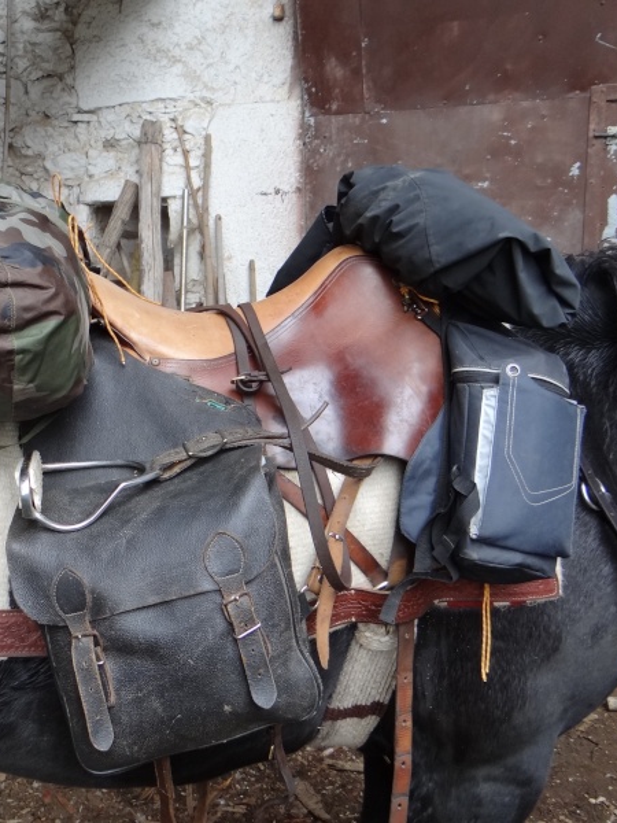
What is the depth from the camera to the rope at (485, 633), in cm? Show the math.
Opposite edges: (487, 583), (485, 682)
Physical span parallel to the image plane ≈ 17.3 cm
Span in the image = √((487 − 485)² + (682 − 583)²) = 99 px
Focal length ≈ 700 px
Distance from the camera = focal length × physical span / span in the image = 700 × 17.3 / 99 = 122.3 cm
